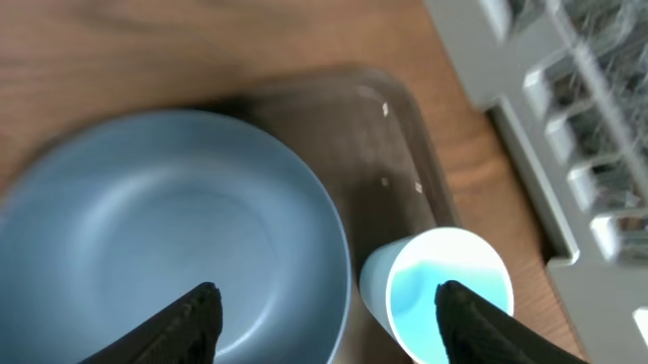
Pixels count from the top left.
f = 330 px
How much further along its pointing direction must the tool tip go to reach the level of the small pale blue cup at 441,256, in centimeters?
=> 11.3cm.
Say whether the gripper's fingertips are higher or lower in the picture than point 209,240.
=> Lower.
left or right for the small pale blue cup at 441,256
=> Right.
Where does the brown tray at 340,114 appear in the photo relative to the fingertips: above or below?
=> Above.
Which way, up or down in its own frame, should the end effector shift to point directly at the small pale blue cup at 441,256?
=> Down.
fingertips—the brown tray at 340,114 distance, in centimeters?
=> 20.5cm.
